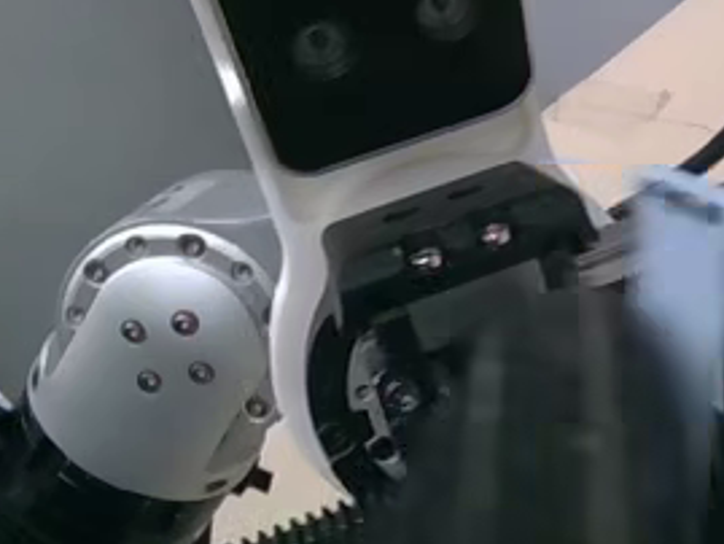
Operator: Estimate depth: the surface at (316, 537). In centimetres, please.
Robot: 15.1
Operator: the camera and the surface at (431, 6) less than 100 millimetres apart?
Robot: No.
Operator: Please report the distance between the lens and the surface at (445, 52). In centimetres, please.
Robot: 15.0
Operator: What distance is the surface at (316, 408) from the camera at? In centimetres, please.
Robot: 16.5
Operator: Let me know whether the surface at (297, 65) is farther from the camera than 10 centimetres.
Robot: Yes.
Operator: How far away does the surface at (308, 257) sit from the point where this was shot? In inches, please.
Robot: 6.5
